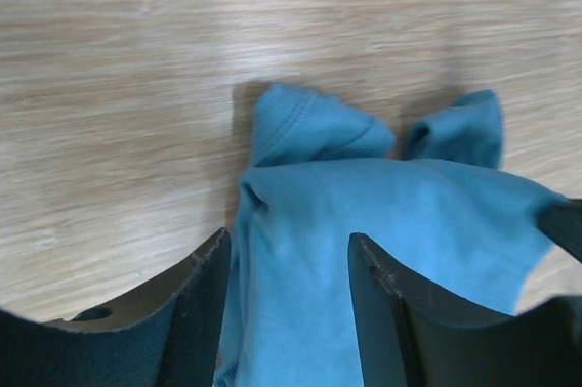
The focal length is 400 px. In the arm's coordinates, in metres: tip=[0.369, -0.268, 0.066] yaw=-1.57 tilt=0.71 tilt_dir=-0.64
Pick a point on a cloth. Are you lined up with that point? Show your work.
Cloth: pixel (454, 217)
Going straight down, the gripper lands at: (275, 223)
Offset right in the picture ≈ 0.078 m
Offset up in the picture ≈ -0.004 m
Picture right, in the arm's axes = (cos(yaw), sin(yaw)) = (cos(-1.57), sin(-1.57)) = (0.001, -1.000)
Picture up, in the arm's axes = (-sin(yaw), cos(yaw)) = (1.000, 0.001)
Move = offset right × picture right + offset up × picture up = 0.078 × (0.001, -1.000) + (-0.004) × (1.000, 0.001) = (-0.004, -0.078) m
Goal = tip + move = (0.369, -0.268) + (-0.004, -0.078) = (0.365, -0.346) m
Distance to move = √((-0.004)² + (-0.078)²) = 0.078 m
Lined up (within 0.02 m)? 0.078 ≥ 0.02, so no
